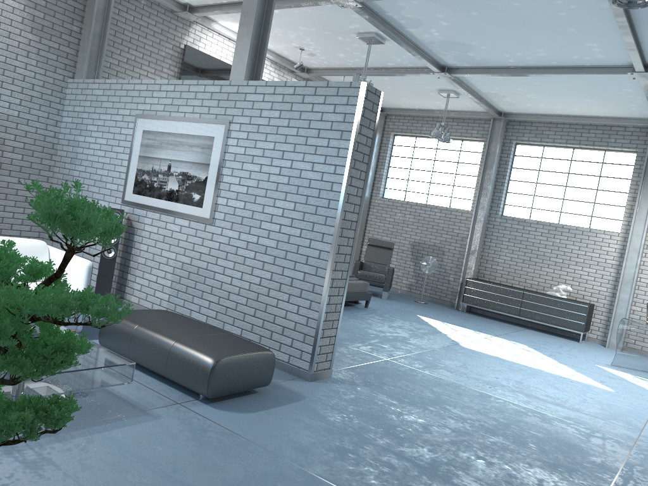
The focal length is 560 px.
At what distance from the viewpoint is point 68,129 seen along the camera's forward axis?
23.2ft

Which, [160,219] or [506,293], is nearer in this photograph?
[160,219]

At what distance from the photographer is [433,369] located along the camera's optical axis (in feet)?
19.3

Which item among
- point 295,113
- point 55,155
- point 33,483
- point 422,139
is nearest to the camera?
point 33,483

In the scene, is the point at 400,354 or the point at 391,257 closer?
the point at 400,354

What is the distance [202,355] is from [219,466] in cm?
97

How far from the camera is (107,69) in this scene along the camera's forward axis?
7553 mm

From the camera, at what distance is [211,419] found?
138 inches

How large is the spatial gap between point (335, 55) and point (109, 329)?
21.2ft

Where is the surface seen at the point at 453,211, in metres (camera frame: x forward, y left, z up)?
(11.77, -2.71, 0.67)

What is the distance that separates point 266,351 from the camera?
13.5 ft

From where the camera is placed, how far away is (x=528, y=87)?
29.8 feet

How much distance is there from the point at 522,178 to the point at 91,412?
9.79 metres

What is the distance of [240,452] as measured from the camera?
312cm

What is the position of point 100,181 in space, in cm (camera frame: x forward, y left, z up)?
(658, 262, 72)

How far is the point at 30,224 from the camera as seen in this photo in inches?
279

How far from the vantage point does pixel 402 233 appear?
489 inches

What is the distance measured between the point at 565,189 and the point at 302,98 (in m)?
7.50

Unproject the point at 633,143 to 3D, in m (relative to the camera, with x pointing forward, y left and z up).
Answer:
(9.91, -5.46, 1.75)

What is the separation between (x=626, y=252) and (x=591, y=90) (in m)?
2.90

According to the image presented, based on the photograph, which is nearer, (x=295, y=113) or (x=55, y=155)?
(x=295, y=113)

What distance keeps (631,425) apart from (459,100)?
7163 mm

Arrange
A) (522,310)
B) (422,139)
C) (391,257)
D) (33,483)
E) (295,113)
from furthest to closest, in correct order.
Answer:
1. (422,139)
2. (391,257)
3. (522,310)
4. (295,113)
5. (33,483)
